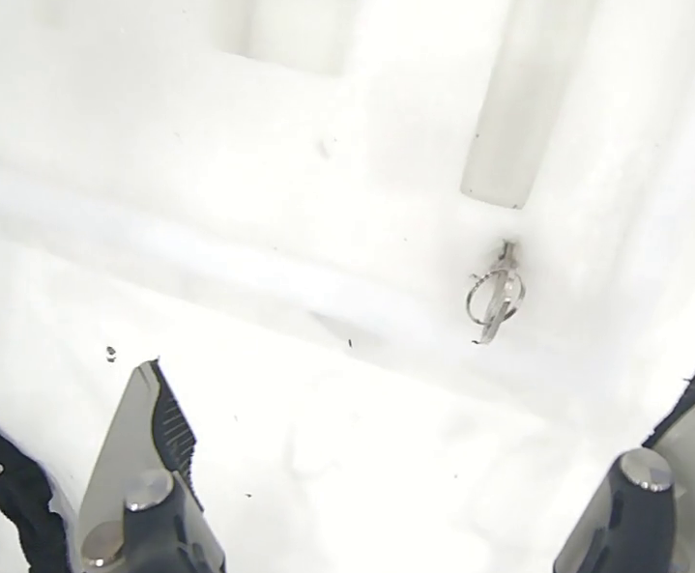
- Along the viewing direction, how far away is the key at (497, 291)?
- Roughly 0.154 metres
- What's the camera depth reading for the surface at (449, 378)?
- Roughly 0.203 metres
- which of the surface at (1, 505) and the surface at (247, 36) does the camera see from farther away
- The surface at (1, 505)
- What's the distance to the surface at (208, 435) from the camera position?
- Roughly 0.252 metres
